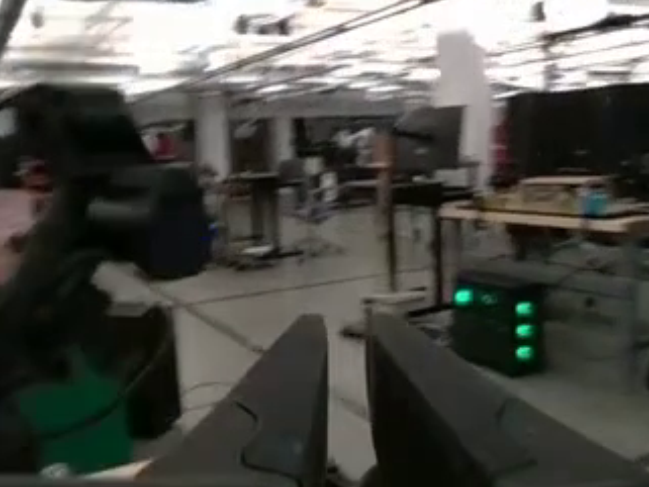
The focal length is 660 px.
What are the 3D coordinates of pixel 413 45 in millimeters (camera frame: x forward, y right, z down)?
(5757, 760, -1724)

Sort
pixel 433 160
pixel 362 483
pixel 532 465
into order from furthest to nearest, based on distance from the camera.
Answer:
pixel 433 160 > pixel 362 483 > pixel 532 465

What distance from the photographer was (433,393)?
0.078m

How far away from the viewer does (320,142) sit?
5788 mm

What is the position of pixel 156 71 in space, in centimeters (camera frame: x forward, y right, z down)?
(542.1, -141.8, -144.8)

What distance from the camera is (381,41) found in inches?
225.01

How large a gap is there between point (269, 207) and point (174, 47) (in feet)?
5.188

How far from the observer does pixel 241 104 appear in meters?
5.656

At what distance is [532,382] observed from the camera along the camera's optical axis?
343.0 cm

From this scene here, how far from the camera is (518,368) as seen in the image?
3564mm

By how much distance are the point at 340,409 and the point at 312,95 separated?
10.938ft

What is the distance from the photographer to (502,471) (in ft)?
0.200

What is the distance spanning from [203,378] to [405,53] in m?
3.578

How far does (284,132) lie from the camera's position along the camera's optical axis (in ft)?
18.842

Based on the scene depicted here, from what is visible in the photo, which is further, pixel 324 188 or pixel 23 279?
pixel 324 188

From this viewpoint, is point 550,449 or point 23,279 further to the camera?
point 23,279

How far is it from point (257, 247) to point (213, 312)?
1.205 meters

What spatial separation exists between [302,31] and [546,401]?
3.728m

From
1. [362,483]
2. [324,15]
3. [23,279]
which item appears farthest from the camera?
[324,15]

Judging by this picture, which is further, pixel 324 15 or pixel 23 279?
pixel 324 15

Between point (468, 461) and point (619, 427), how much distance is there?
3.187 metres

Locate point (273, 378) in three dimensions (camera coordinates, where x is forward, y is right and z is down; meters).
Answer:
(0.080, -0.006, 0.016)

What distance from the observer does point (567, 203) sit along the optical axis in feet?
11.752
